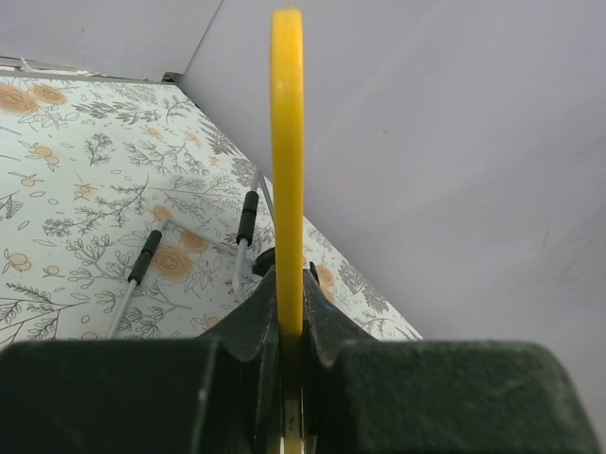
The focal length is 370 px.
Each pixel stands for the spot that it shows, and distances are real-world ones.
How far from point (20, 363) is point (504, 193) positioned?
0.522 m

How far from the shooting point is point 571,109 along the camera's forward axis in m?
0.414

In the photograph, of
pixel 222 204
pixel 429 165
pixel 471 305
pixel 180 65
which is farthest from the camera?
pixel 180 65

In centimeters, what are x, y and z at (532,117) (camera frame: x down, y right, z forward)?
(-13.2, 27.8, 43.0)

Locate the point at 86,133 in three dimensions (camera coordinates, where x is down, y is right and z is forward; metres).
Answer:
(-0.094, -0.203, 0.357)

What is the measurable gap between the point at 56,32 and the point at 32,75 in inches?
2.40

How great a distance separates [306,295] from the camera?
0.366 ft

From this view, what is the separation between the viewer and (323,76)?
1.676 ft

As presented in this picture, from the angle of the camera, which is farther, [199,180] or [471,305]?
[471,305]

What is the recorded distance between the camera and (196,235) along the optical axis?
35.8 centimetres

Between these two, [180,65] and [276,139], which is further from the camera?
[180,65]

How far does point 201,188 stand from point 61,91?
0.169m

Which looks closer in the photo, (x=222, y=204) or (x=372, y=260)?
(x=222, y=204)

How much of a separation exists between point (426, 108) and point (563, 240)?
0.780 ft

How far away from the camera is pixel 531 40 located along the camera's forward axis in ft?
1.346

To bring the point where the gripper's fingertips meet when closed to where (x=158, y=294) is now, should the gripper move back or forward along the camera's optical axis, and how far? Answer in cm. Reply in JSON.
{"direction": "forward", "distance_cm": 13.8}

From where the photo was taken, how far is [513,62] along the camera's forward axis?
42.2cm

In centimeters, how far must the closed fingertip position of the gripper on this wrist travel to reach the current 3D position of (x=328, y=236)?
42.1

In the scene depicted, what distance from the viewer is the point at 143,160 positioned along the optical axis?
384 mm

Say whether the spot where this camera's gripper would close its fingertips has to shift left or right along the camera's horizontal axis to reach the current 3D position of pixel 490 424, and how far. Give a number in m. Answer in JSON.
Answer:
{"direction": "right", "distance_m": 0.017}

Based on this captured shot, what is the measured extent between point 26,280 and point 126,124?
0.232 m

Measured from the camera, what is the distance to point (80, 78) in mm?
412

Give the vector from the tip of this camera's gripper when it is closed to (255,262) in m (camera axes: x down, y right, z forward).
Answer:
(0.015, -0.040, 0.233)

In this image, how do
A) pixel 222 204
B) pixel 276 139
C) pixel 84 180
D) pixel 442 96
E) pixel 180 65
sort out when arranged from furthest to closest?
1. pixel 180 65
2. pixel 442 96
3. pixel 222 204
4. pixel 84 180
5. pixel 276 139

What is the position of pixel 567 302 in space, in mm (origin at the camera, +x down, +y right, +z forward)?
(93, 354, 477)

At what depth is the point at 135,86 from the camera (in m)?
0.474

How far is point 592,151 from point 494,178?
102 mm
